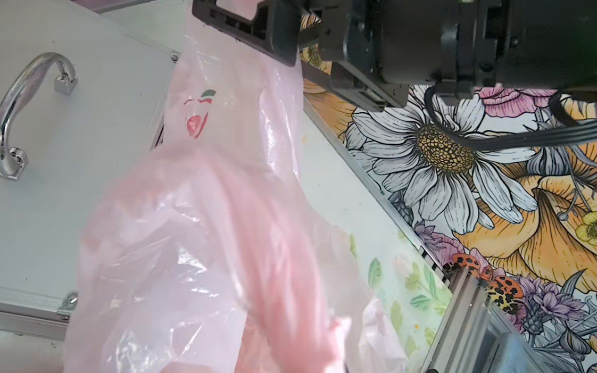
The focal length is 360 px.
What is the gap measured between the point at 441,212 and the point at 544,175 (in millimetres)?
186

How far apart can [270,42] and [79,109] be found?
0.23 meters

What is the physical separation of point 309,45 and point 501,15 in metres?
0.08

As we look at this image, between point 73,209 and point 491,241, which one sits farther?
point 491,241

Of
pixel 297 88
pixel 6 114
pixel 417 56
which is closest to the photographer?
pixel 417 56

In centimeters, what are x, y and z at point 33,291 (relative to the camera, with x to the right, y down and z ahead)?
(-17.9, 6.7, 26.3)

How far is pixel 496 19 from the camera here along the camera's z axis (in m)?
0.14

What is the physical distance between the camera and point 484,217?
24.00 inches

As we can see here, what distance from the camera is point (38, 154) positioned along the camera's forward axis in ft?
0.96

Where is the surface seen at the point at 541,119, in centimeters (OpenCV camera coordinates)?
(34.9, -9.0, 47.9)

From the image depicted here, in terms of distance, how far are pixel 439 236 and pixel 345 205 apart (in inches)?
8.52

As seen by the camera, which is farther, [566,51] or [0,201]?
[0,201]

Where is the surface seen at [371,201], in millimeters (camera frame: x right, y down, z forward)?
(136, 25, 647)

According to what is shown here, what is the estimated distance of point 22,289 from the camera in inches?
10.28

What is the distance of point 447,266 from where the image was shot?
0.71 m

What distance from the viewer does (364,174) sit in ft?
2.32

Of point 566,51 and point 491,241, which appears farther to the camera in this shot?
point 491,241

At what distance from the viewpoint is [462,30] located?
0.478 ft

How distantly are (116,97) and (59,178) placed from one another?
8.3 centimetres

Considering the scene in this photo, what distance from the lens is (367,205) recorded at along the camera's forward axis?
0.65 m

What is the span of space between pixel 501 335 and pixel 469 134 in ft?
1.23

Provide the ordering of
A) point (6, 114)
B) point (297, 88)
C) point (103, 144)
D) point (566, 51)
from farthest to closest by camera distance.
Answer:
point (103, 144)
point (6, 114)
point (297, 88)
point (566, 51)

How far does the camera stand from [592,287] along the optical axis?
54.7cm
